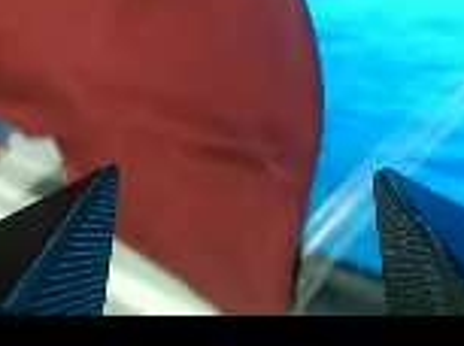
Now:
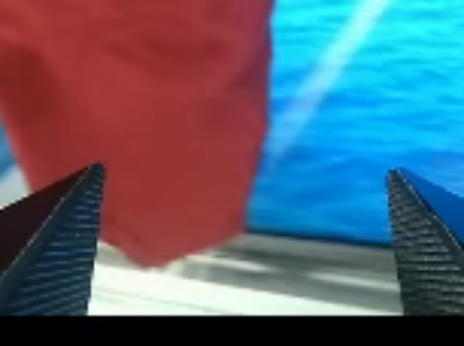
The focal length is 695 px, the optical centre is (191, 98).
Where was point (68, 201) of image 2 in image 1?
on the gripper
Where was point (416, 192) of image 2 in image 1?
on the gripper
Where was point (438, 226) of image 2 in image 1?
on the gripper
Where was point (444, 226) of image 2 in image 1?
on the gripper
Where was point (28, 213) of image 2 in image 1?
on the gripper
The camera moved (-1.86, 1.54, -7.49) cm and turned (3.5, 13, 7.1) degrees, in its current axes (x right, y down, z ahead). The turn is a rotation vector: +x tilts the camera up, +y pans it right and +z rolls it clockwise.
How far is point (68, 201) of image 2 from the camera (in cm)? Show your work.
Same point in image 1: it moves with the camera, so can't triangulate
Depth ≈ 15.3 cm
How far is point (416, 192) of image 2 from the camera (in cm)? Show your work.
Same point in image 1: it moves with the camera, so can't triangulate
Depth ≈ 15.6 cm
